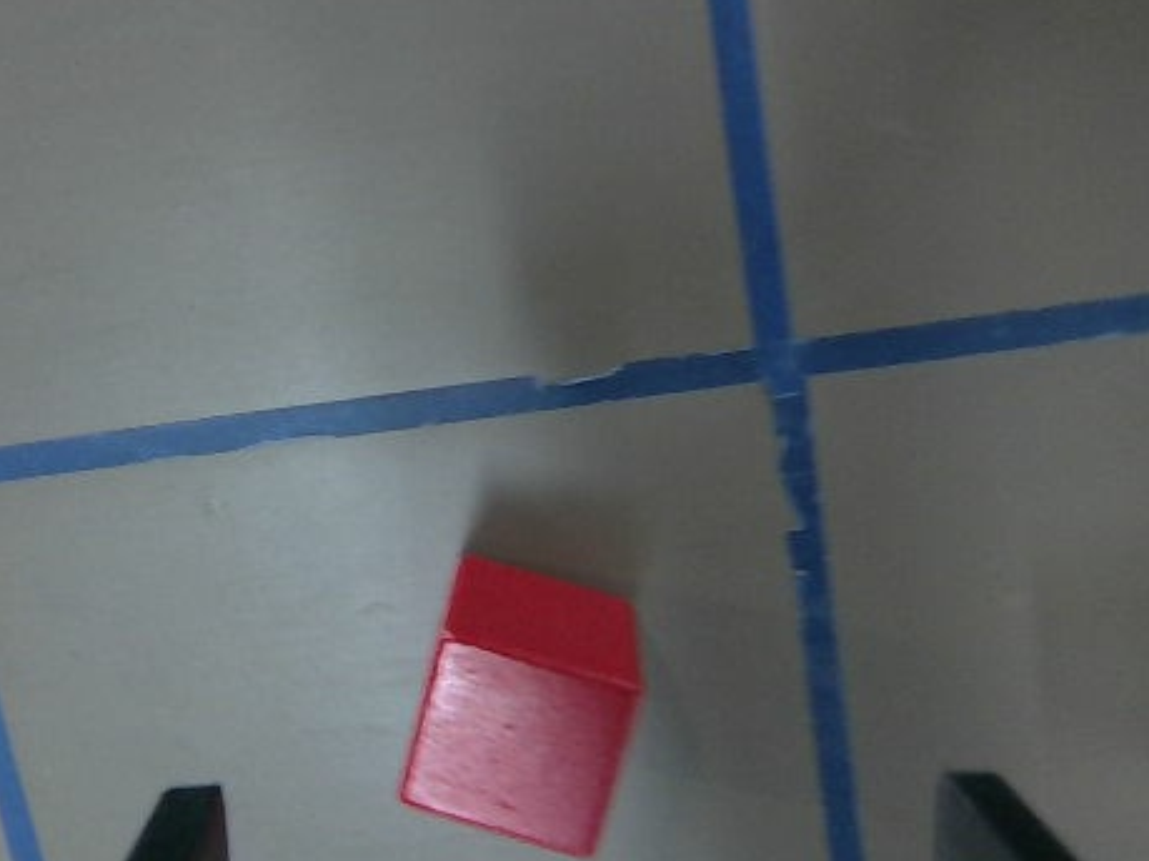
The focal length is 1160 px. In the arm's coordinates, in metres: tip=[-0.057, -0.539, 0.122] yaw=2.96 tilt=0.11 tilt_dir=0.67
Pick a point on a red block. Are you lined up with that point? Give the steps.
Red block: pixel (534, 687)
Going straight down, the gripper lands at: (575, 519)
Offset right in the image ≈ -0.009 m
Offset up in the image ≈ -0.025 m
Image right, in the arm's axes = (cos(yaw), sin(yaw)) = (cos(2.96), sin(2.96)) = (-0.984, 0.181)
Image up, in the arm's axes = (-sin(yaw), cos(yaw)) = (-0.181, -0.984)
Move = offset right × image right + offset up × image up = -0.009 × (-0.984, 0.181) + (-0.025) × (-0.181, -0.984) = (0.013, 0.023) m
Target = tip + move = (-0.057, -0.539) + (0.013, 0.023) = (-0.044, -0.516) m
Distance to move = √(0.013² + 0.023²) = 0.026 m
Lined up (within 0.02 m)? 0.026 ≥ 0.02, so no
